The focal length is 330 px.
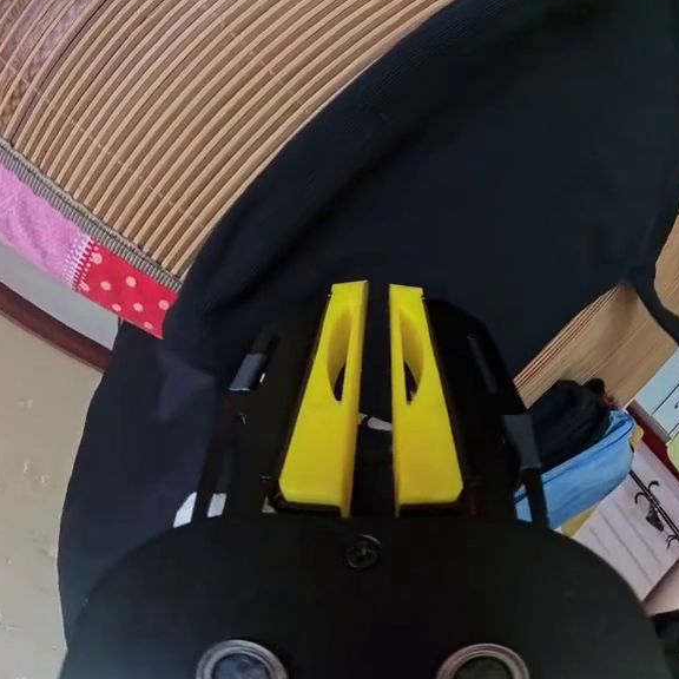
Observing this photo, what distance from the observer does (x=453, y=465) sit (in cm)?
6.9

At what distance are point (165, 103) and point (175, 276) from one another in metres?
0.111

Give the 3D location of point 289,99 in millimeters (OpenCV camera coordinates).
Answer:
(-33, -137, 160)

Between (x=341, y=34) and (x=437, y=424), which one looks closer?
(x=437, y=424)

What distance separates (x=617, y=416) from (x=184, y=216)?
70.5cm

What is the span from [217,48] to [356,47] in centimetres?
8.1

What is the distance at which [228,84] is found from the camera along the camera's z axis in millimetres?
145

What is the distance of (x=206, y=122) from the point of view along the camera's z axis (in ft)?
0.513

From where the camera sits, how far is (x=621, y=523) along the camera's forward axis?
1514 millimetres

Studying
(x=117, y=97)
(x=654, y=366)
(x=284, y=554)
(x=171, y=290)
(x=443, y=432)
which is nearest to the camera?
(x=284, y=554)

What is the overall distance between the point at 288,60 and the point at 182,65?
0.061 metres

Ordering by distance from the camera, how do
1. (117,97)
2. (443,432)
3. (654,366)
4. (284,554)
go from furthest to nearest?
(654,366) > (117,97) > (443,432) > (284,554)

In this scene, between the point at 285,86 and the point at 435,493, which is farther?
the point at 285,86

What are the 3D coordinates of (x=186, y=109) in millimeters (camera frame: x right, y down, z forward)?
(-91, -125, 148)

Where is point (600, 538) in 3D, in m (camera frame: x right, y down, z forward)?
(1.679, 1.425, 1.577)

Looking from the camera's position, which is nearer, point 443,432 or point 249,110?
point 443,432

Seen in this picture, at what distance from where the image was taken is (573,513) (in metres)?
0.604

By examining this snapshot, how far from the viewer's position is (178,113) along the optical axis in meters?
0.148

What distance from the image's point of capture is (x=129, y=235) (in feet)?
0.606

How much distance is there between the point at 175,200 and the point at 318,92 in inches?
4.31

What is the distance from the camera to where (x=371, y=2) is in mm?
127

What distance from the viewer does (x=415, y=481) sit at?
0.220ft

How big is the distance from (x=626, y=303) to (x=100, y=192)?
0.742 m
